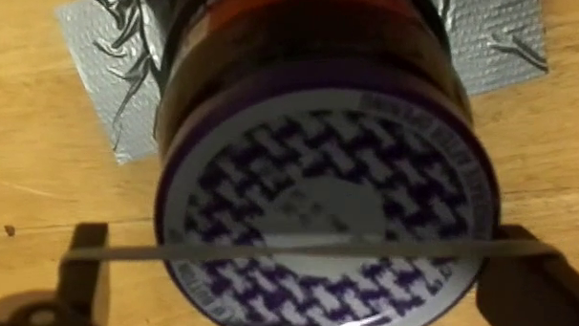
Input: From this vantage point, how far off is the surface at x=121, y=65, in centimeters? Just the number.
Output: 26.2
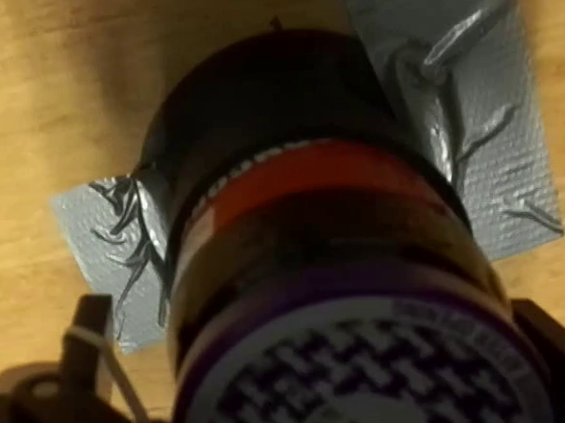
Input: From this vantage point, how far off is the surface at x=257, y=297, in centimeters? Just the number.
Output: 12.4
